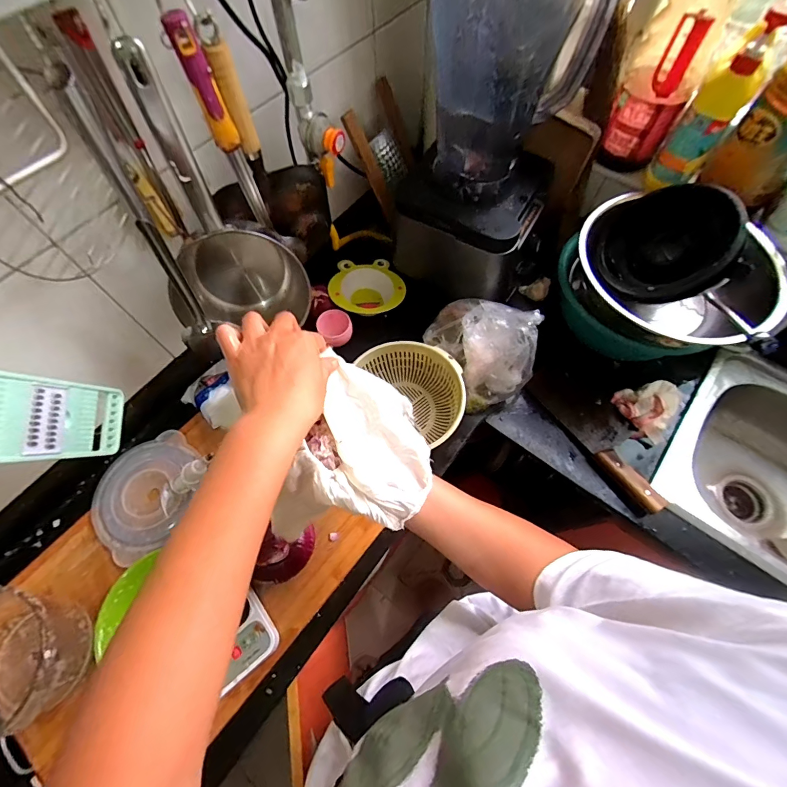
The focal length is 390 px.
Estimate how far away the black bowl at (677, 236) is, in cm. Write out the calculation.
Edges: (587, 241), (745, 241)
Actual size ≈ 24.5 cm
Size in the image = 745 − 587 = 158 px
Distance = focal length × actual size ÷ size in the image = 390 × 24.5 ÷ 158 = 60.5 cm
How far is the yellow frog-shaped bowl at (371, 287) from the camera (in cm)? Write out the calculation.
Edges: (327, 287), (406, 287)
Actual size ≈ 16.2 cm
Size in the image = 406 − 327 = 79 px
Distance = focal length × actual size ÷ size in the image = 390 × 16.2 ÷ 79 = 80.0 cm
